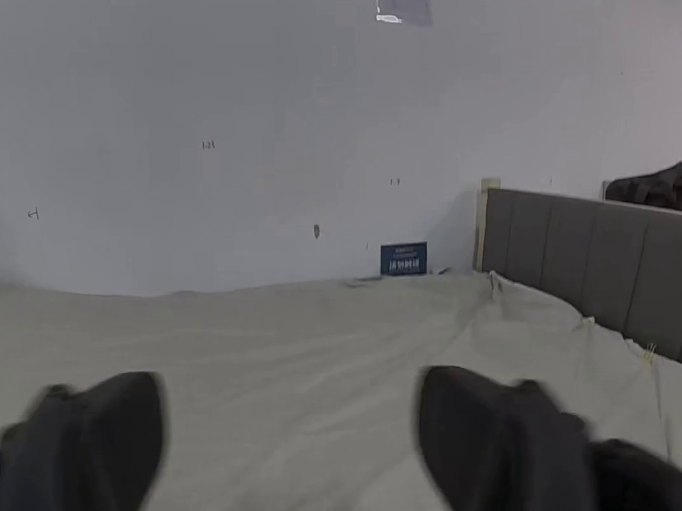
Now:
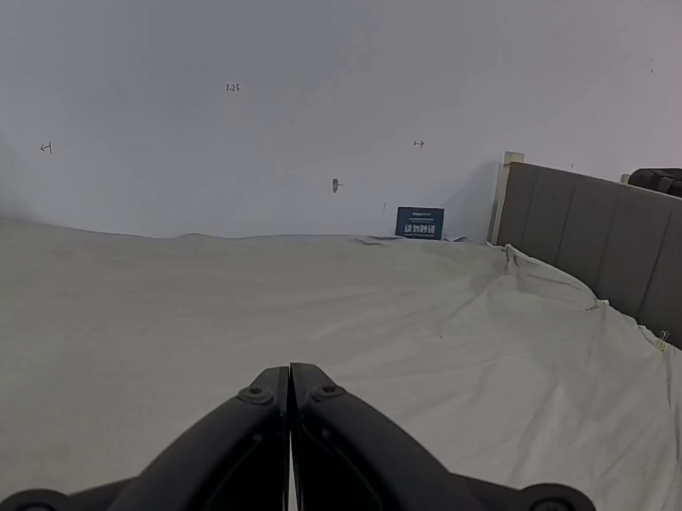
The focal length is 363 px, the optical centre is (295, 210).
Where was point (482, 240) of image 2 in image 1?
[467, 269]
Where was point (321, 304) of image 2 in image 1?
[308, 355]
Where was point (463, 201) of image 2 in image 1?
[444, 232]
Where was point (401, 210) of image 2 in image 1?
[384, 248]
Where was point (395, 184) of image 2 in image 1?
[376, 222]
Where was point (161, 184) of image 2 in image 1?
[147, 243]
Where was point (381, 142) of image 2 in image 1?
[358, 184]
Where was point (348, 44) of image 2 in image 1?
[317, 91]
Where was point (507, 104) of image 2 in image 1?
[479, 131]
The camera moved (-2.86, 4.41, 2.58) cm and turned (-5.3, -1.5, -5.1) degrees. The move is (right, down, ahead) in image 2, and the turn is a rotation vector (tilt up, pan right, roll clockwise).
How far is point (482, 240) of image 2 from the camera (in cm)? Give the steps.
In image 1: (467, 269)
Lens distortion: too large to triangulate
Depth ≈ 125.4 cm
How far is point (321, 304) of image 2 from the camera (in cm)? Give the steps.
In image 1: (308, 355)
Lens distortion: too large to triangulate
Depth ≈ 68.6 cm
